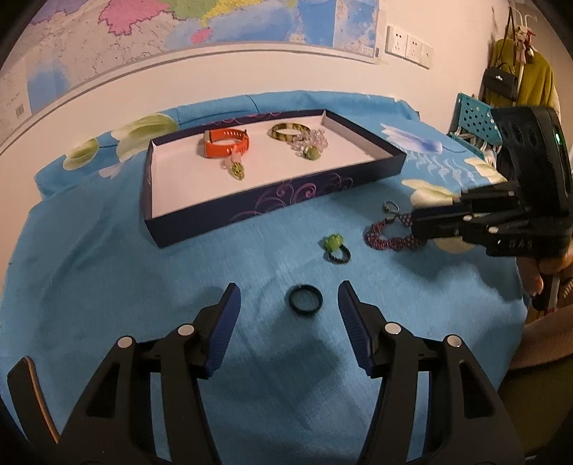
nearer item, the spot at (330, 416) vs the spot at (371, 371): spot at (371, 371)
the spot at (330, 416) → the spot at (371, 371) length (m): 0.058
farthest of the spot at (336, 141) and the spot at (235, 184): spot at (336, 141)
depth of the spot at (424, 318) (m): 0.129
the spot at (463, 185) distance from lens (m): 0.267
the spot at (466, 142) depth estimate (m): 0.702
